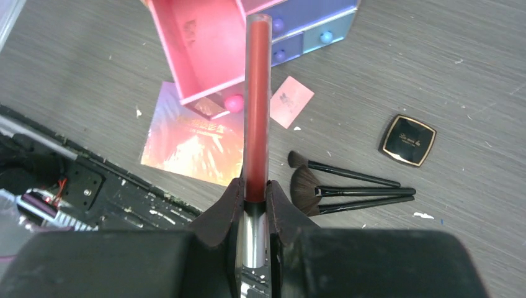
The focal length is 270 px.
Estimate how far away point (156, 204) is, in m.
0.457
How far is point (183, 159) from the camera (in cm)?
44.6
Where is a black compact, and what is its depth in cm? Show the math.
Pixel: (408, 141)
Edge pixels: (387, 130), (429, 151)
Size in the image = sqrt((429 - 387)^2 + (151 - 130)^2) = 47 px
Actual size: about 6.8 cm
Depth = focal length * actual size / size in the image = 270 * 6.8 / 47 = 39.1 cm
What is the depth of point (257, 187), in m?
0.133
